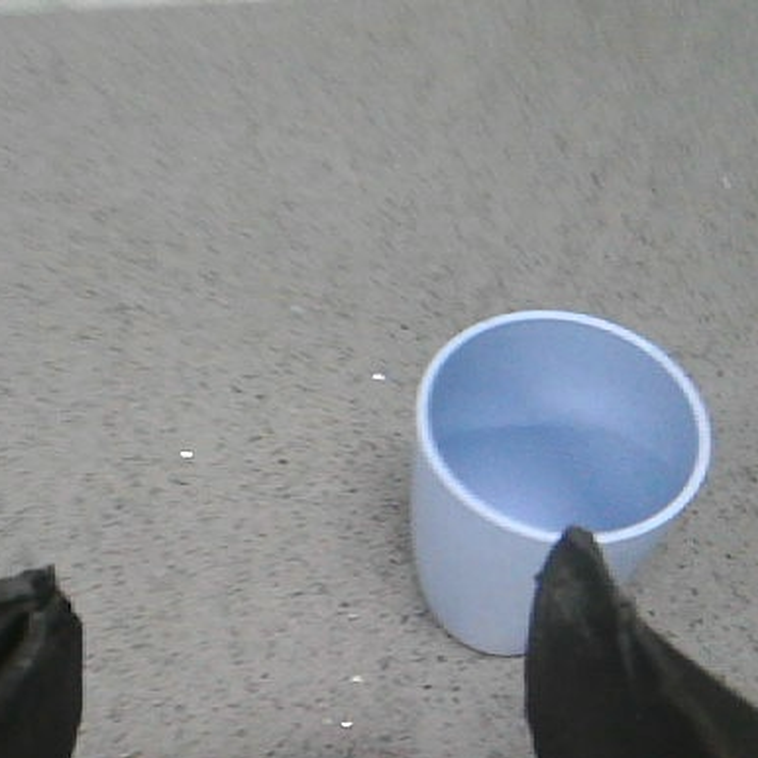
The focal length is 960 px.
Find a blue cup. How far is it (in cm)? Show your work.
Position in the image: (560, 421)
Opposite edges: (415, 546), (673, 364)
Apparent size = √((673 - 415)² + (546 - 364)²) = 316 px
Real size ≈ 9.2 cm
Distance from the camera = focal length · real size / apparent size = 960 · 9.2 / 316 = 27.9 cm
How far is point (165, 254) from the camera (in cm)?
44.7
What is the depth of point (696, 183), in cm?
47.6
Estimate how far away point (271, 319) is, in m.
0.423
